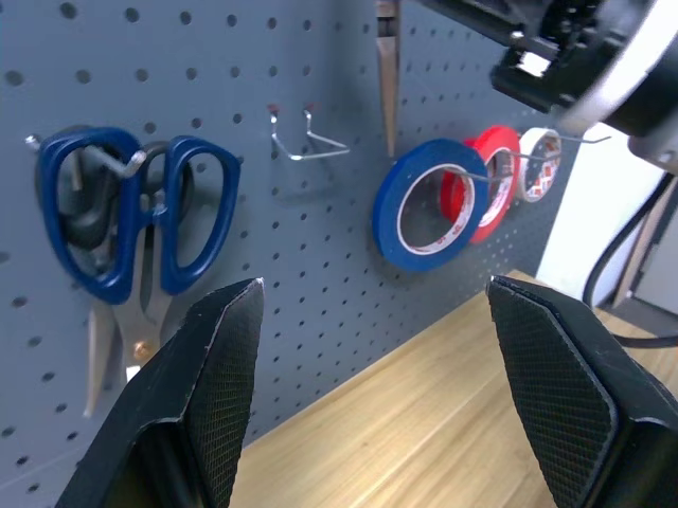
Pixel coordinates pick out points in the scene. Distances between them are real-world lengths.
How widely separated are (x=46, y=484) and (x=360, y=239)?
10.74 inches

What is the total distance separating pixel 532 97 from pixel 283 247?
18.6cm

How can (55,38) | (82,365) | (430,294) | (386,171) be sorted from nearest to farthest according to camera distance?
1. (55,38)
2. (82,365)
3. (386,171)
4. (430,294)

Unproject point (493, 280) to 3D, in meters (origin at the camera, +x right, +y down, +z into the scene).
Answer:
(0.040, 0.007, 0.107)

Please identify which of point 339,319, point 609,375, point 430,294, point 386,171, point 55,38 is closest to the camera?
point 609,375

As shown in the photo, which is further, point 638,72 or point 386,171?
point 386,171

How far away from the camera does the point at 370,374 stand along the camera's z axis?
0.43 meters

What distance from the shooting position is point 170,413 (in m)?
0.06

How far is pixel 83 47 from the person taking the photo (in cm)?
17.6

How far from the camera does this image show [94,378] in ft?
0.78

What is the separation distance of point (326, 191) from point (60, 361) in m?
0.20

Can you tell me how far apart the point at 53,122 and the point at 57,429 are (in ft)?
0.59

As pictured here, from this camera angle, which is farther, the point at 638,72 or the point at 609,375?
the point at 638,72

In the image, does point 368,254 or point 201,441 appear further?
point 368,254

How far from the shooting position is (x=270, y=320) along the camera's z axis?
1.066ft

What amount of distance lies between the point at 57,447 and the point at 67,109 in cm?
20.1

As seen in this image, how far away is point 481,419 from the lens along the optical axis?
389 mm

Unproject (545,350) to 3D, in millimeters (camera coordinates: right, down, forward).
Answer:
(39, 18, 77)

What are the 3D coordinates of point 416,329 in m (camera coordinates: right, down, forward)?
(0.094, 0.090, 0.489)

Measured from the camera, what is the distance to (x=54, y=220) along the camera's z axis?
165mm

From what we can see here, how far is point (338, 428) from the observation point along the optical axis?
373 millimetres

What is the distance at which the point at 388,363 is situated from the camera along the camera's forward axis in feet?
1.47

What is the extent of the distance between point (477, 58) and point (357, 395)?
330 millimetres
